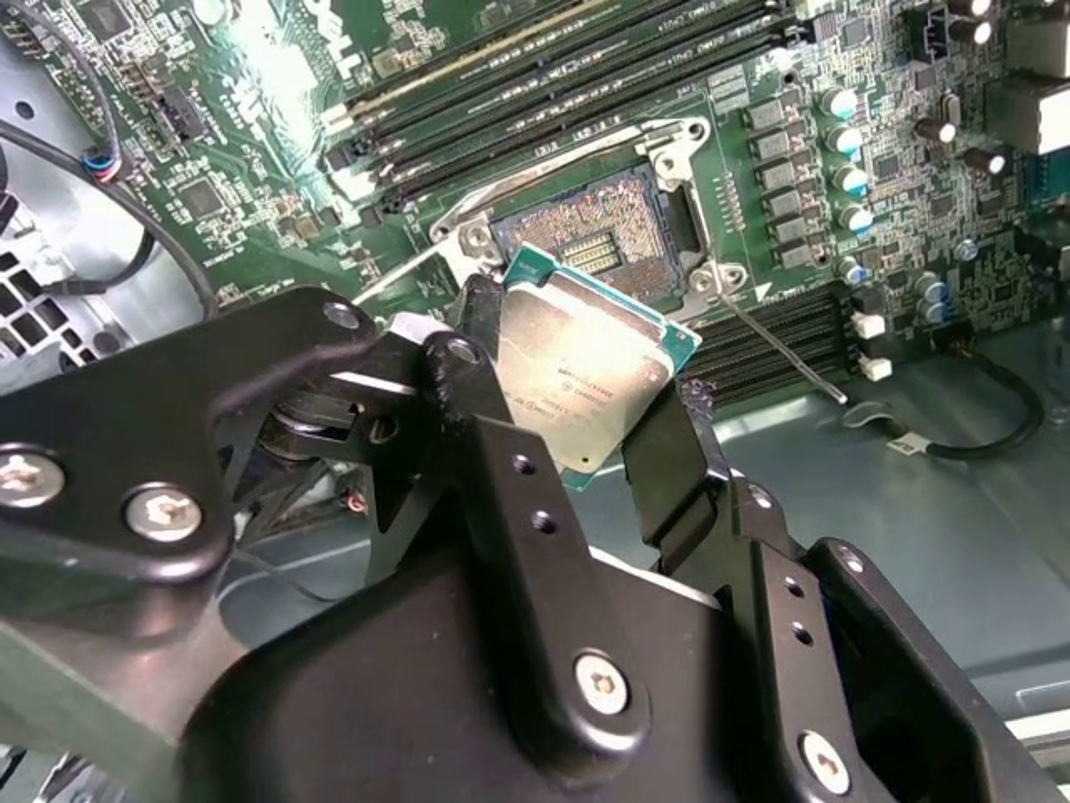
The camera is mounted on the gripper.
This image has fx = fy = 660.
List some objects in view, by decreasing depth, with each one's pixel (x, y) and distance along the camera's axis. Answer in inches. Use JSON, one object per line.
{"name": "black RAM slot", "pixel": [739, 365], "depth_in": 10.6}
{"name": "black cable", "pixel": [71, 286], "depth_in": 10.2}
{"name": "silver cylindrical capacitor", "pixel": [933, 313], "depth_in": 9.8}
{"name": "silver cylindrical capacitor", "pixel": [930, 288], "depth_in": 9.6}
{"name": "black cable", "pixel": [199, 283], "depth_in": 9.5}
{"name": "green motherboard", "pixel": [813, 151], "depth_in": 8.8}
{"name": "black cable", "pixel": [1034, 419], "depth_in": 8.7}
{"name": "black RAM slot", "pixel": [607, 112], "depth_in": 8.5}
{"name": "silver cylindrical capacitor", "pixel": [846, 141], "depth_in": 8.5}
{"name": "silver cylindrical capacitor", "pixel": [840, 102], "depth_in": 8.3}
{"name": "black RAM slot", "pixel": [639, 47], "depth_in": 8.1}
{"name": "black RAM slot", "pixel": [626, 32], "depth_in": 8.0}
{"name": "metal CPU socket", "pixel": [580, 362], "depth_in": 5.9}

